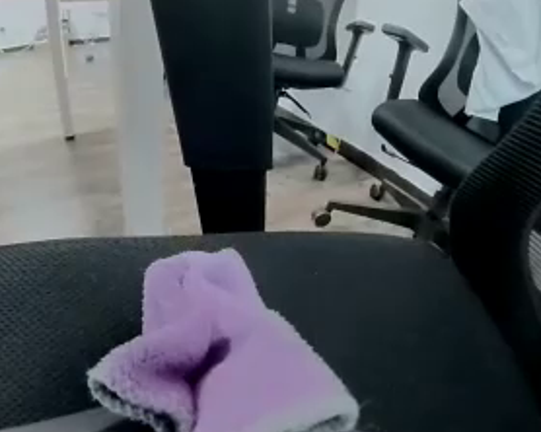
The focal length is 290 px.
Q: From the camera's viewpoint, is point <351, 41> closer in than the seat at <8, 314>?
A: No
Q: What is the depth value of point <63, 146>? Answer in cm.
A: 113.2
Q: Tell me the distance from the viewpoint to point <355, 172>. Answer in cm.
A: 147.4
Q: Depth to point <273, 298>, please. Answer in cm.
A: 15.1
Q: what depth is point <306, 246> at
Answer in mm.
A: 188
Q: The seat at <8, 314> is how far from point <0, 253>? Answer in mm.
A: 41
